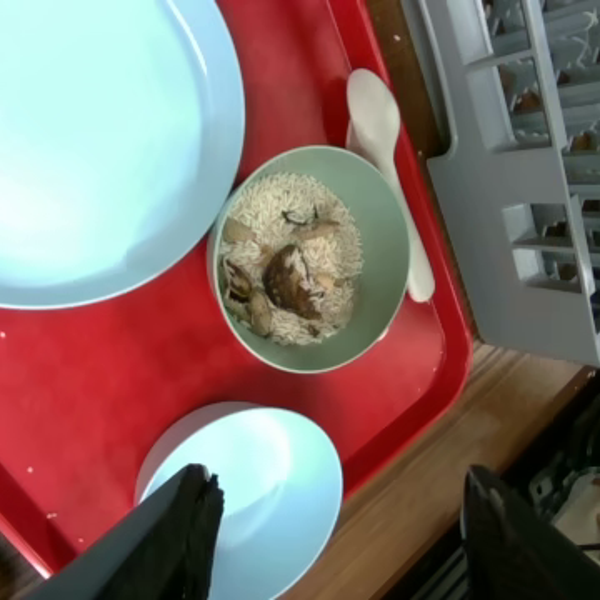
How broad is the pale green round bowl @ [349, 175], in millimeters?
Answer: About 117 mm
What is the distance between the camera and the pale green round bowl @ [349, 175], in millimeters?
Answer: About 303 mm
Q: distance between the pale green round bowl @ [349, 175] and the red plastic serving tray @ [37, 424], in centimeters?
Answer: About 20.7 cm
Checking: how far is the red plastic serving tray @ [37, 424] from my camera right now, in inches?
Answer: About 10.5 in
